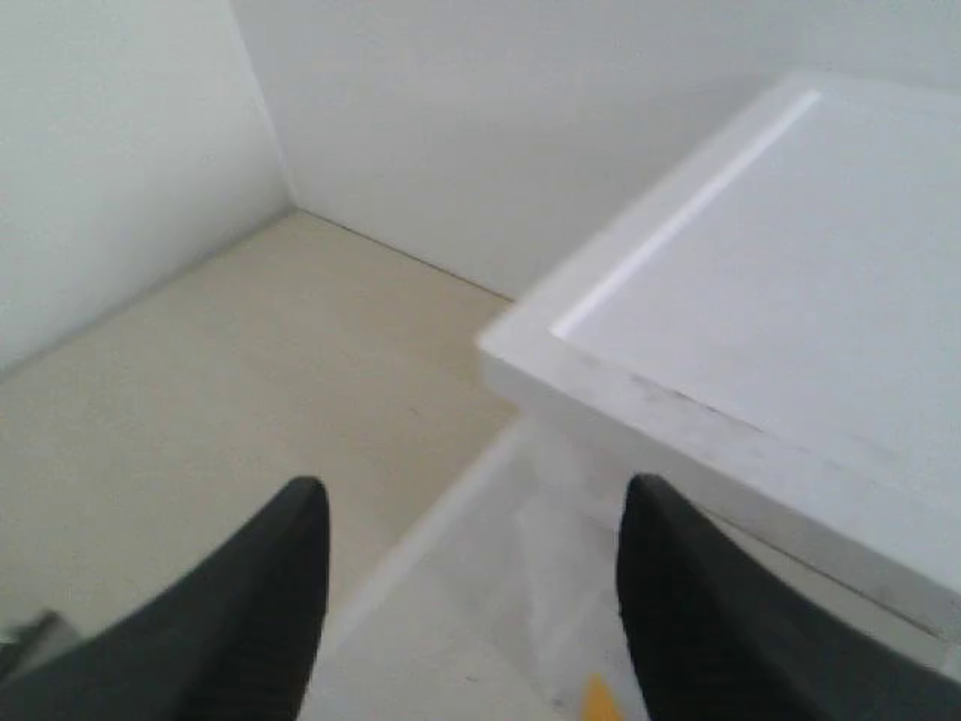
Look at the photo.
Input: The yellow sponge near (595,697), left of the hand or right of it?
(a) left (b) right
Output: (b) right
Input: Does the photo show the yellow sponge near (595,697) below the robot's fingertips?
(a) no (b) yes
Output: (b) yes
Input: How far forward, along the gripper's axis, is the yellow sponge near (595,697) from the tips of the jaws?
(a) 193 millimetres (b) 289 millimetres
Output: (a) 193 millimetres
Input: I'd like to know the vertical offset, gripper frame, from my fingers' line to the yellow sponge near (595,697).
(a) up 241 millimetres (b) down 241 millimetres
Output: (b) down 241 millimetres
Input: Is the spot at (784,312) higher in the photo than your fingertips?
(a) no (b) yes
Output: (b) yes
